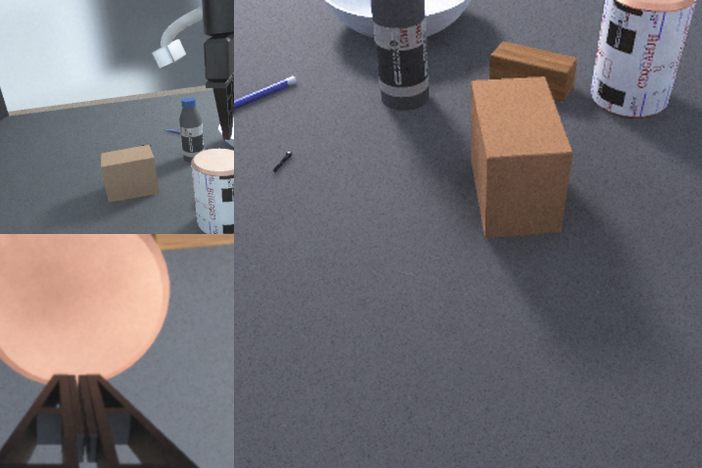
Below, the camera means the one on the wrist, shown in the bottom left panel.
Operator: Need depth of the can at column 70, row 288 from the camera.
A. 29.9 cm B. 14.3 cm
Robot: B.
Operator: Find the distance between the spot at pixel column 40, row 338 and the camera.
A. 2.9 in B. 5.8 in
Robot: B.
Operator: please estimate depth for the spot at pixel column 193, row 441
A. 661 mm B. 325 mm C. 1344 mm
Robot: B.
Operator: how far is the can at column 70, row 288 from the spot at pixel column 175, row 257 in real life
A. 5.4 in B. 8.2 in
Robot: A.
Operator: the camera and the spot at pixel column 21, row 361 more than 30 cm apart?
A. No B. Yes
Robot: A.
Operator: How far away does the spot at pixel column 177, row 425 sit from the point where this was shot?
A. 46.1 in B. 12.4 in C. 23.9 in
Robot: B.
